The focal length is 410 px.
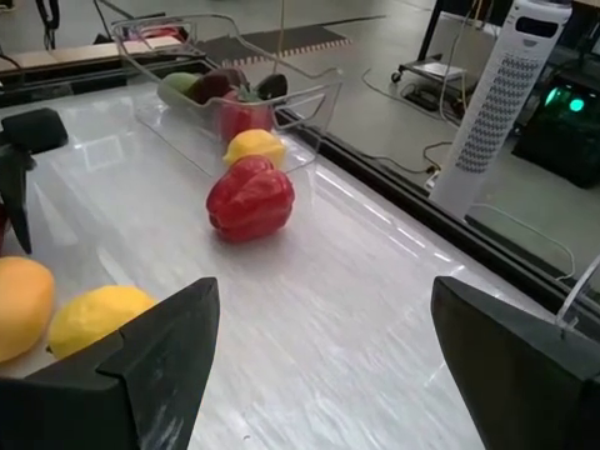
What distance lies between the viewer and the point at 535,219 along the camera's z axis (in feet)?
7.024

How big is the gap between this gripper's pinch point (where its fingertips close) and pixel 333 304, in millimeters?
241

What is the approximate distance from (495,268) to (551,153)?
2.668 metres

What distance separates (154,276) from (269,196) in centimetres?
11.9

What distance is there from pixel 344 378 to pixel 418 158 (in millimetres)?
2335

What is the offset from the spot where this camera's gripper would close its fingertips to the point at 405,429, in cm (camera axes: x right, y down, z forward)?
(6.4, 11.8, 16.4)

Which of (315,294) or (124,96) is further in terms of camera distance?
(124,96)

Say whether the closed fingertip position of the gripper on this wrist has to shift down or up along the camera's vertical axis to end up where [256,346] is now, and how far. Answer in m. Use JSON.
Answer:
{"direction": "down", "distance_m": 0.072}

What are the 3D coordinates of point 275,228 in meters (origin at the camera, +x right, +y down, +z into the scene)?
(-0.023, 0.003, 0.382)

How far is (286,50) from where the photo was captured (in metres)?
3.680

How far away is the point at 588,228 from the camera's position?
2.142 meters

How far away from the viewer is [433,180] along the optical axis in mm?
2248

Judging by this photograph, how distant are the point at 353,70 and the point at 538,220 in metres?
2.051

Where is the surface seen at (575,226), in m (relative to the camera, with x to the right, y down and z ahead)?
(1.424, 0.010, 2.137)

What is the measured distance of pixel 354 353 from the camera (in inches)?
12.27

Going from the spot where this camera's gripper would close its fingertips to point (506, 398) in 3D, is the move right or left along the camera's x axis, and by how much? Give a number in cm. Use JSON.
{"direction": "right", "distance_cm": 3.2}

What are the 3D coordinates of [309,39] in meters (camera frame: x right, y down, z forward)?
(0.089, -1.826, 4.017)

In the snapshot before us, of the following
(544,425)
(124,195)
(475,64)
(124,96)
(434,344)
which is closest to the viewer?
(544,425)

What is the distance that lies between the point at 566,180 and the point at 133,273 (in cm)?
283.3

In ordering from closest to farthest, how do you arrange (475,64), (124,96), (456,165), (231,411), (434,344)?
(231,411) → (434,344) → (124,96) → (456,165) → (475,64)

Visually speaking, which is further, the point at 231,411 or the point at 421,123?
the point at 421,123

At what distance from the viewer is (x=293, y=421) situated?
0.873 ft

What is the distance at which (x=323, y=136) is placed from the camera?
0.501 m

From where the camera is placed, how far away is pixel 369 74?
11.427 feet

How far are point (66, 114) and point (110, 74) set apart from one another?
116 mm

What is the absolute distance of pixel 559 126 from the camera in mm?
2580

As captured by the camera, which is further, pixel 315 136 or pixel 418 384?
pixel 315 136
